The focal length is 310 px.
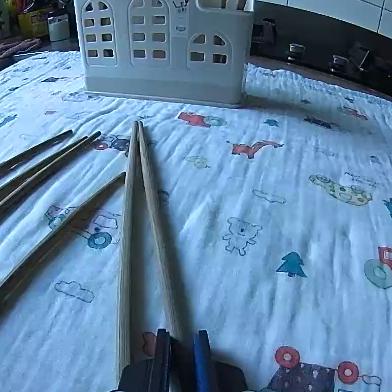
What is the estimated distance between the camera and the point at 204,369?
87 millimetres

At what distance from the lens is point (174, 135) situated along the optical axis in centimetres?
26.0

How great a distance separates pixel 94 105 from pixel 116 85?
4.0 cm

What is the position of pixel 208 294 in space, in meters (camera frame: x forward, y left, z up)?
(0.140, -0.006, -0.046)

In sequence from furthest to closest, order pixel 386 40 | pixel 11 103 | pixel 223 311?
1. pixel 386 40
2. pixel 11 103
3. pixel 223 311

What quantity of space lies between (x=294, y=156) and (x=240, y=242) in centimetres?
11.7

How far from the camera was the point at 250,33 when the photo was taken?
28.6cm

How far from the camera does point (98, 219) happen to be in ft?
0.580

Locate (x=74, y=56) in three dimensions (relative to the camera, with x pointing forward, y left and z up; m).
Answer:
(0.543, 0.227, 0.286)

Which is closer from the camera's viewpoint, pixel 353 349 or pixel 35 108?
pixel 353 349

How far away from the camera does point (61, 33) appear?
82.0 centimetres

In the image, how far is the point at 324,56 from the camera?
31.08 inches

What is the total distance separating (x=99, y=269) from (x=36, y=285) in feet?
0.112

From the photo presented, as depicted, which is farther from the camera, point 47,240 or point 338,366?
point 47,240

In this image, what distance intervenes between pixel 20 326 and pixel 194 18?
292 millimetres

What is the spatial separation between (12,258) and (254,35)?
84.7 centimetres

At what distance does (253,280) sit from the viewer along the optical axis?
0.148 m

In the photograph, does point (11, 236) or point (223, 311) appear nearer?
point (223, 311)

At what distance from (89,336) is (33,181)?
0.420 feet

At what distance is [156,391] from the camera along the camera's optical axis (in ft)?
0.242

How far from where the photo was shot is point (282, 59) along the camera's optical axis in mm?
661

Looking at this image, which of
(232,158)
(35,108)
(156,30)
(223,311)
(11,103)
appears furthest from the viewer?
(11,103)

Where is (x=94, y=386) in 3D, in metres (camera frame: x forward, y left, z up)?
(0.101, 0.040, -0.073)
